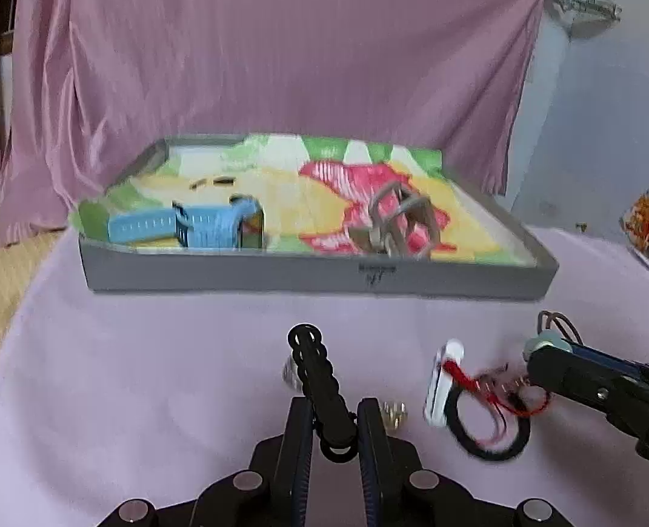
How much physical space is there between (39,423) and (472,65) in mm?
1259

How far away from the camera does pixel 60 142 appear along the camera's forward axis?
68.4 centimetres

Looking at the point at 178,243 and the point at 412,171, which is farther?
the point at 412,171

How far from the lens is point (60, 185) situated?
674mm

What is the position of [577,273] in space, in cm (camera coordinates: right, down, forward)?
(28.0, 0.2, 34.7)

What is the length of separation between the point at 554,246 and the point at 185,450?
1.444 ft

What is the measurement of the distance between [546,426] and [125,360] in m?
0.232

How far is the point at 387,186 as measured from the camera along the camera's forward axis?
0.249 meters

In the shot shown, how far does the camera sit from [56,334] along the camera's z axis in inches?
6.66

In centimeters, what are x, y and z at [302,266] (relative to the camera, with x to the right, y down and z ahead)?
(-1.3, 0.2, 21.5)

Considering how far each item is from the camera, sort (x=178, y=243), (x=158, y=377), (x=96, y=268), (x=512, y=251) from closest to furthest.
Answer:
(x=158, y=377) → (x=96, y=268) → (x=178, y=243) → (x=512, y=251)

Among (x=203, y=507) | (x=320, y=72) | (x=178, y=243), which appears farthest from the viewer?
(x=320, y=72)

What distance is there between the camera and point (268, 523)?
6.3 centimetres

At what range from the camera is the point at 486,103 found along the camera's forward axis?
1.078 meters

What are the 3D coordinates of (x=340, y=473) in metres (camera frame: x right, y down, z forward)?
(0.006, 0.086, 0.136)

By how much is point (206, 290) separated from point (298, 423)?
0.451 feet

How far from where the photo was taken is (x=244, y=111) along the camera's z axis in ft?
3.059

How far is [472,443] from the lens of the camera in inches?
6.09

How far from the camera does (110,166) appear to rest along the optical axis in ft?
2.425

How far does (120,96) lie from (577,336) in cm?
100.7

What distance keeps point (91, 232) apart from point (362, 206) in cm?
24.8

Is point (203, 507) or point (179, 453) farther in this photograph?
point (179, 453)

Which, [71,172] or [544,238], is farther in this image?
[71,172]
